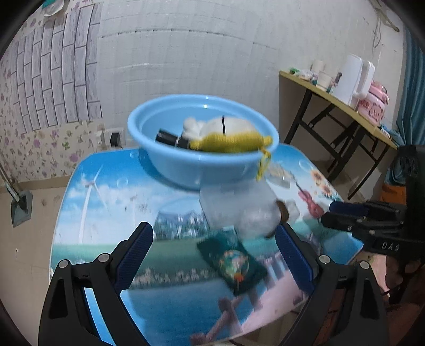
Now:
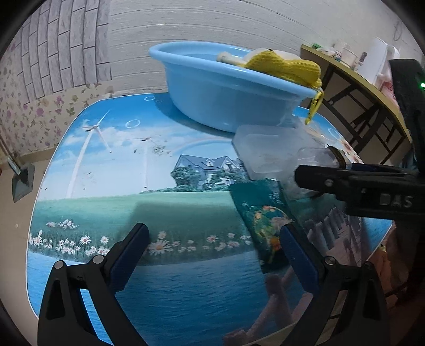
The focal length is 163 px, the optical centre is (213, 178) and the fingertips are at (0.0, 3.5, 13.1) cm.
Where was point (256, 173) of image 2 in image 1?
[215, 226]
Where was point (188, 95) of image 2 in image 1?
[161, 164]
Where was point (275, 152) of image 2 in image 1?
[229, 210]
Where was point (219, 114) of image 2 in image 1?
[185, 179]
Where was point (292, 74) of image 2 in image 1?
[239, 147]
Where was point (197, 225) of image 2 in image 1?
[171, 264]
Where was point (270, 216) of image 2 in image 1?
[230, 257]
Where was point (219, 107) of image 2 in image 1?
[186, 173]
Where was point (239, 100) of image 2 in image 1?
[199, 170]
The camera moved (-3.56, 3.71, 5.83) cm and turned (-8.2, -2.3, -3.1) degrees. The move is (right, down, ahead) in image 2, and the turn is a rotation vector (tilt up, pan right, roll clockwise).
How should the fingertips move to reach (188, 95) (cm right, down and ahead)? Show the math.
Match in image 1: (161, 164)
Lens distortion: too large to triangulate
Estimated depth: about 16.7 cm
Right of the camera: about -2.8 cm
Down from the camera: about -9.4 cm
From the fingertips = (right, down, depth) - fingertips = (-2.8, -9.4, 16.7) - (0.0, 3.5, 13.1) = (-2.8, -12.9, 3.6) cm
Between the fingers? no
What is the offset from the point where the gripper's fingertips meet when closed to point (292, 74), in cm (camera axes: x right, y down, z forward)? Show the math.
Match in image 1: (239, 147)
Lens distortion: too large to triangulate
Estimated depth: about 11.6 cm
Right of the camera: about 7.4 cm
Down from the camera: about -9.6 cm
From the fingertips = (right, down, depth) - fingertips = (7.4, -9.6, 11.6) - (0.0, 3.5, 13.1) = (7.4, -13.1, -1.5) cm
Between the fingers? no
